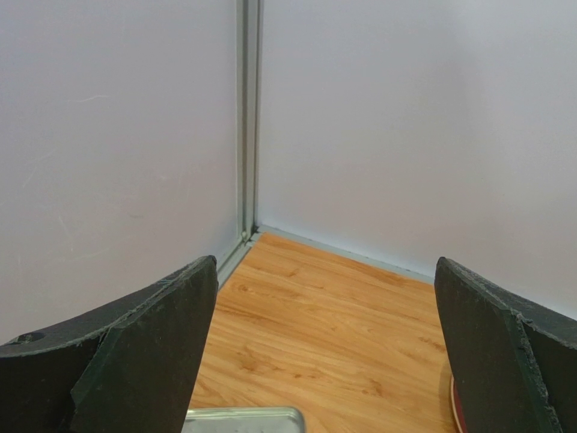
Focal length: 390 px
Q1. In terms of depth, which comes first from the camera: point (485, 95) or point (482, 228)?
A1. point (485, 95)

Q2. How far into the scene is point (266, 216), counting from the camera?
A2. 81.8 centimeters

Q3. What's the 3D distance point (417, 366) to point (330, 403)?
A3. 14.7 centimeters

